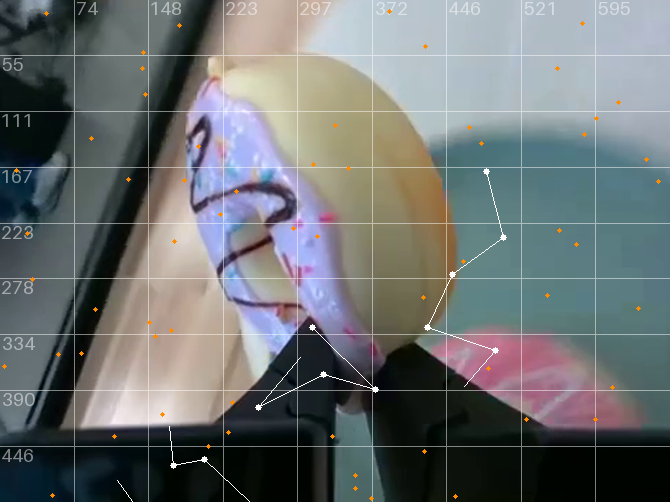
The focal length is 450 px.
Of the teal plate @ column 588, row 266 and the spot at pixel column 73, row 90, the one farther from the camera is the spot at pixel column 73, row 90.
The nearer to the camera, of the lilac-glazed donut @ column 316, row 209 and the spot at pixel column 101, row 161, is the lilac-glazed donut @ column 316, row 209.
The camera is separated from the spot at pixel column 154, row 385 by 28 centimetres.
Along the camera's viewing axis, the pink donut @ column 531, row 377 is 17 centimetres out.
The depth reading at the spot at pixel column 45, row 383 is 32 centimetres.
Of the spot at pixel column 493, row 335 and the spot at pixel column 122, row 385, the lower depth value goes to the spot at pixel column 493, row 335.
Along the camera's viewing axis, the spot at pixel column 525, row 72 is 20 centimetres out.
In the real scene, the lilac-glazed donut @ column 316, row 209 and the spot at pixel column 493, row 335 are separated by 13 centimetres, point to point.
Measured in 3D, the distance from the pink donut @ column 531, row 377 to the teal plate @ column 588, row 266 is 5 centimetres.
